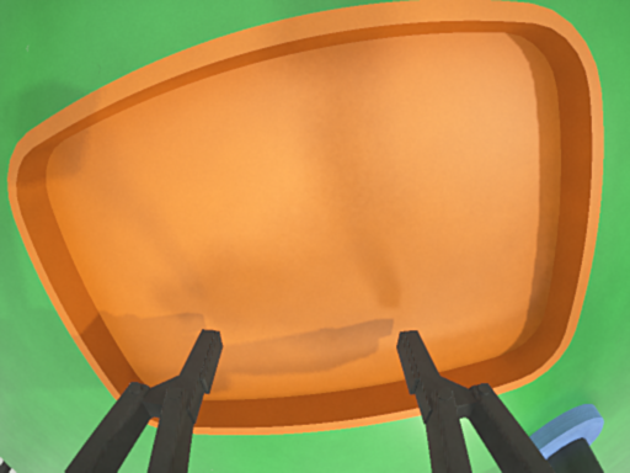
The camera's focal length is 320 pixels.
the tray at [326, 210] camera range: 11.4 centimetres
the spot at [370, 83] to the tray at [326, 210] dist: 4.7 centimetres
camera depth of the spot at [170, 51]: 9.5 centimetres
depth of the spot at [459, 426]: 7.6 centimetres
camera depth of the spot at [370, 83]: 9.7 centimetres
